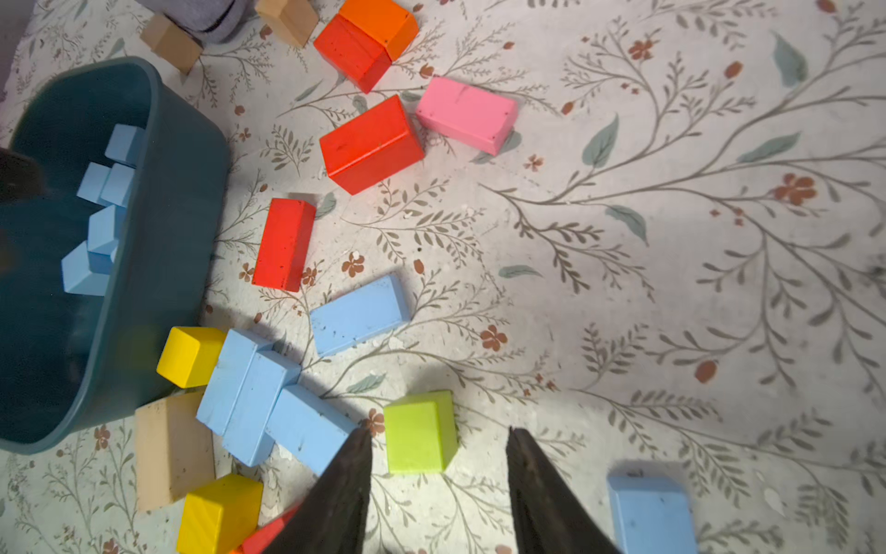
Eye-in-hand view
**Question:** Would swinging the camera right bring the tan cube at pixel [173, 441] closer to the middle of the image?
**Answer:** No

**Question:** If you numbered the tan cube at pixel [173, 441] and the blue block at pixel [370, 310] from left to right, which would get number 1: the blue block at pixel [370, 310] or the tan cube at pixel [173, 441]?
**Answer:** The tan cube

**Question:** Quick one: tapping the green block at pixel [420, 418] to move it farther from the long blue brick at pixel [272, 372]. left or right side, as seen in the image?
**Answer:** Left

